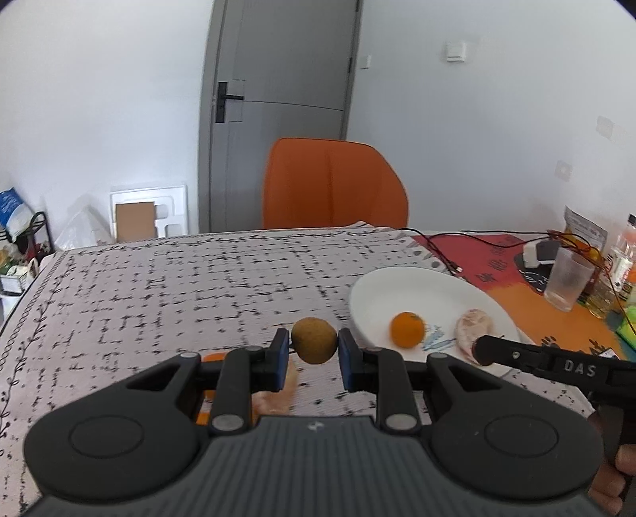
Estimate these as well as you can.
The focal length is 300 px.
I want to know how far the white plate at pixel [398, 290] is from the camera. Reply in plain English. 362mm, roughly.
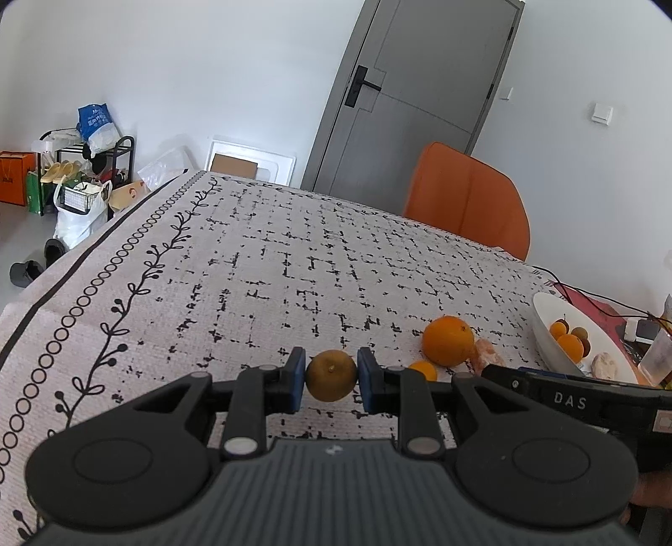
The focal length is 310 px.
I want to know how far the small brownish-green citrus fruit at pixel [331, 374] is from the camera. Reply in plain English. 122mm, roughly.
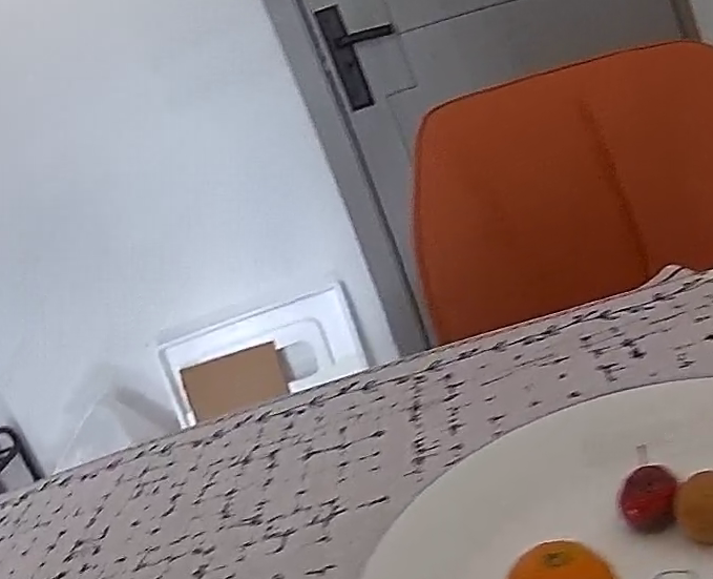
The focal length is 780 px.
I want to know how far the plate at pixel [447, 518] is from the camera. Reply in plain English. 279mm, roughly.
